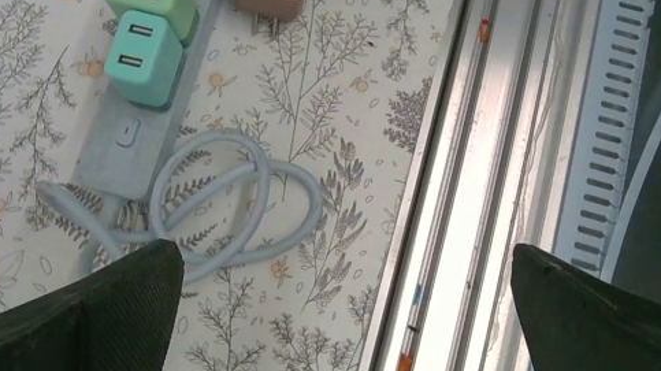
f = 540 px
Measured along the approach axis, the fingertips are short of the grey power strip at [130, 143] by 139 mm.
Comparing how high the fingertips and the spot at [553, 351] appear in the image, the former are higher.
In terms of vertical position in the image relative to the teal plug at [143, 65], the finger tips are further down.
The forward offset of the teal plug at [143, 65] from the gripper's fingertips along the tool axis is 145 mm.
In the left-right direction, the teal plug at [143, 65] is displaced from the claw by 106 mm left.
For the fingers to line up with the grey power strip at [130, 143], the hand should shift 126 mm left.
